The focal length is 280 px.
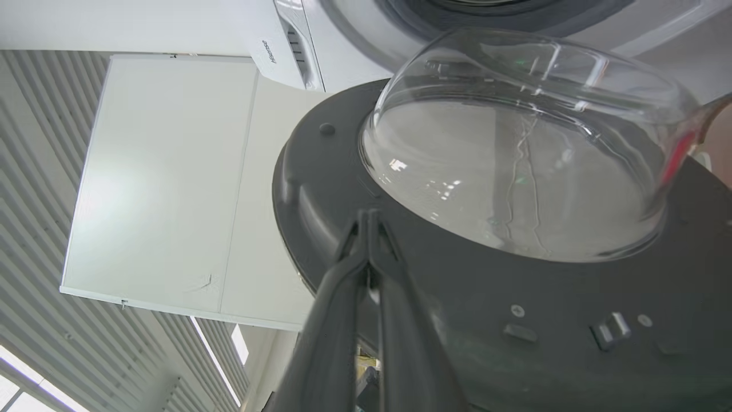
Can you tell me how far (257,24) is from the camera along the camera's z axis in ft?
1.275

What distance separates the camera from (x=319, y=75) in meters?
0.466

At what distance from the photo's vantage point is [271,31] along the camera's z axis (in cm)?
39.8

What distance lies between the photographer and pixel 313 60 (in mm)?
440

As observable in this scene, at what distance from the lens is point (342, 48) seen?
1.358ft

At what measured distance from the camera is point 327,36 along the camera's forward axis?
1.303 feet
